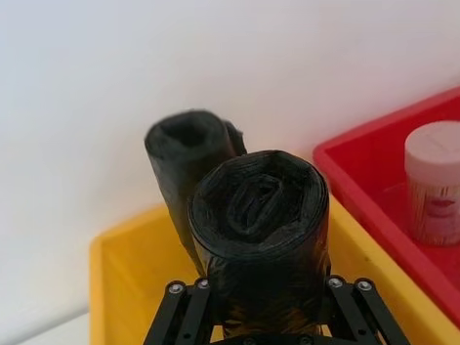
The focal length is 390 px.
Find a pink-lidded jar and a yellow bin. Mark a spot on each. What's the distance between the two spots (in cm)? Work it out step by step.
Pink-lidded jar: pixel (444, 150), depth ≈ 25.3 cm
Yellow bin: pixel (141, 255), depth ≈ 31.3 cm
Offset in the image plane ≈ 23.1 cm
Depth offset = 31.3 − 25.3 = 6.0 cm
Total distance = √(offset in the image plane² + depth offset²) = √(23.1² + 6.0²) = 23.9 cm
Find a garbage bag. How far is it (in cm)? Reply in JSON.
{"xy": [281, 289], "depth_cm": 12.8}
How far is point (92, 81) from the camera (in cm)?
25.1
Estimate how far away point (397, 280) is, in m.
0.203
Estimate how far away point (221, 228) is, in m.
0.123
